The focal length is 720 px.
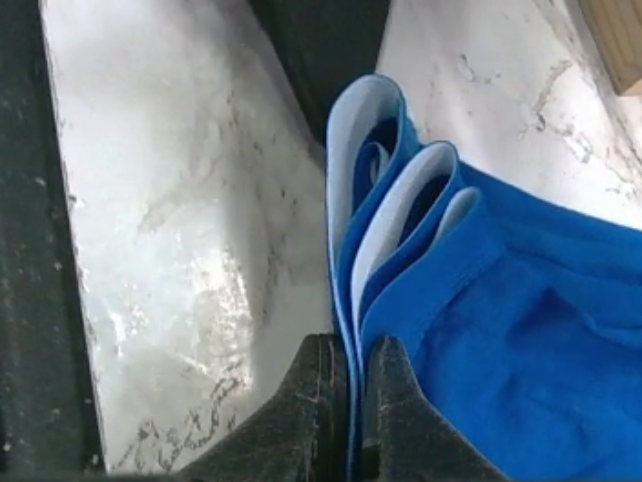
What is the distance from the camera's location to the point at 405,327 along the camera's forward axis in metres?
0.158

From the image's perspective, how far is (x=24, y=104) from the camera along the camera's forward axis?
0.177 metres

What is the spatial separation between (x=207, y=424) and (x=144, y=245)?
44 mm

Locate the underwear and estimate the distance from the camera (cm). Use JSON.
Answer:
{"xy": [624, 367], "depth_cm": 17.5}

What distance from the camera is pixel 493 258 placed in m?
0.179

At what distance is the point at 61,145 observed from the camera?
0.173 m

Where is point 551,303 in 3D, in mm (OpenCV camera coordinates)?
(59, 16, 178)

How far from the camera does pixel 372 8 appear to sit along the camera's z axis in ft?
0.553

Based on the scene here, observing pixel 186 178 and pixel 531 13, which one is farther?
pixel 531 13

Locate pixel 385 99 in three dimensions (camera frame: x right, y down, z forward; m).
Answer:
(0.014, -0.031, 0.156)

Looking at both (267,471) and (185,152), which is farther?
(185,152)

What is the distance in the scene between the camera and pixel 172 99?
0.185 m

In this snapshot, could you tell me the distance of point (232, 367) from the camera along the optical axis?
166 millimetres

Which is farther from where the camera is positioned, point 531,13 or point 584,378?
point 531,13

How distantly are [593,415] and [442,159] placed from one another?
0.072 m

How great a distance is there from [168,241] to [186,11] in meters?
0.065

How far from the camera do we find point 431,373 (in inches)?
6.47

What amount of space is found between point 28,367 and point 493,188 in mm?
120
